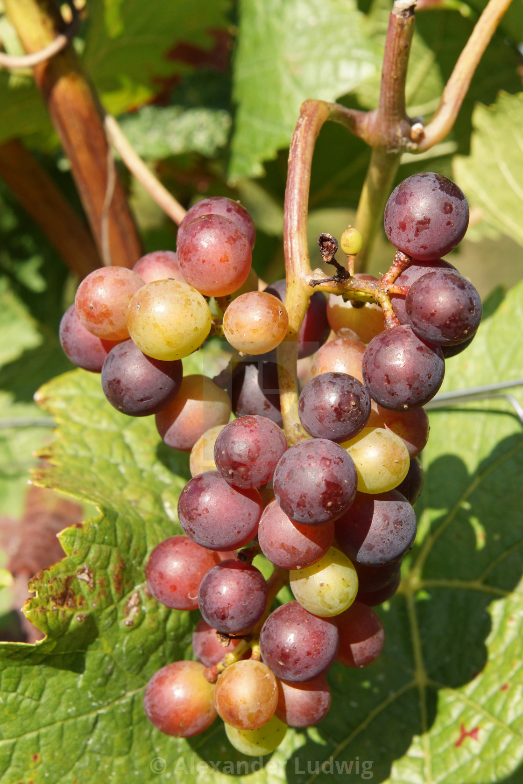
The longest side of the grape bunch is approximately eleven centimetres.
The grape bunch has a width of seven centimetres.
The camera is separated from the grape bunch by sixteen centimetres.
